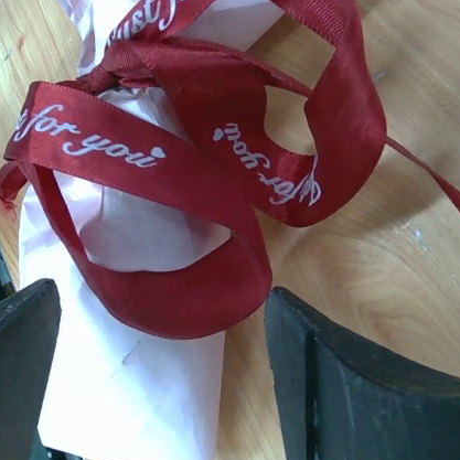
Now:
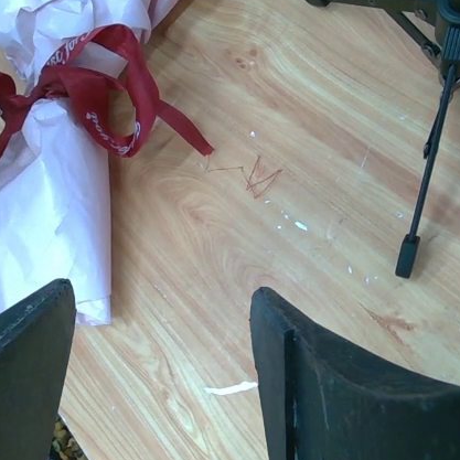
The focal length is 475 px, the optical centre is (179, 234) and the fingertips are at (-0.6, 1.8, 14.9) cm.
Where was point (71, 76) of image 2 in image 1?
[170, 62]
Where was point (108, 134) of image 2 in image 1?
[260, 149]
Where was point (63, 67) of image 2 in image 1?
[153, 43]
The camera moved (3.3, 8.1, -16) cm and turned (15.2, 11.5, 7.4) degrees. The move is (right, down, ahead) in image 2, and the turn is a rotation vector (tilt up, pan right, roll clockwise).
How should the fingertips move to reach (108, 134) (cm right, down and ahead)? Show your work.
Same point in image 1: (260, 149)
Lens distortion: small
Without the rotation = (260, 149) rotated by (-15.2, -11.5, -7.4) degrees = (160, 273)
Shift in y = 273 - 134 = 139 px
Pixels from centre = 273 - 234 = 39 px
Depth = (focal length · move down - pixels from centre · move ahead) / shift = (475 · 8.1 - 39 · (-16)) / 139 = (3847.5 - (-624)) / 139 = 4471.5 / 139 = 32.2 cm
Right of the camera = (x - centre x) · depth / focal length = (108 - 179) · 32.2 / 475 = -4.8 cm
Down from the camera = (y - centre y) · depth / focal length = (134 - 234) · 32.2 / 475 = -6.8 cm
Offset = (right, down, depth) - fingertips = (-4.8, -6.8, 32.2) - (-0.6, 1.8, 14.9) = (-4.2, -8.6, 17.3) cm
Between the fingers? no
